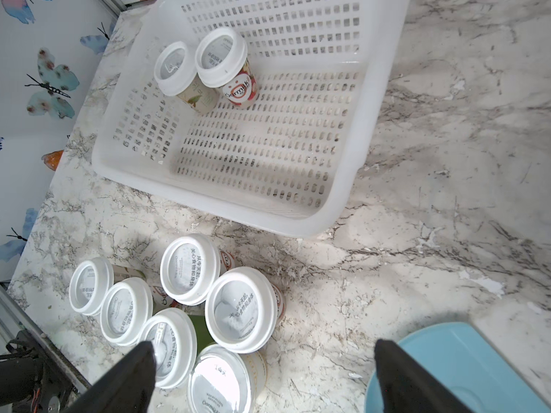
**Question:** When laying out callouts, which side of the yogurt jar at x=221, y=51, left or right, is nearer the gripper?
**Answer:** right

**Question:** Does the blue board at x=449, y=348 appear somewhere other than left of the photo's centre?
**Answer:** yes

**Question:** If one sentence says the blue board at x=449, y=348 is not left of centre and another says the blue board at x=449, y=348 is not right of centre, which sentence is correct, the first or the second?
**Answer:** the first

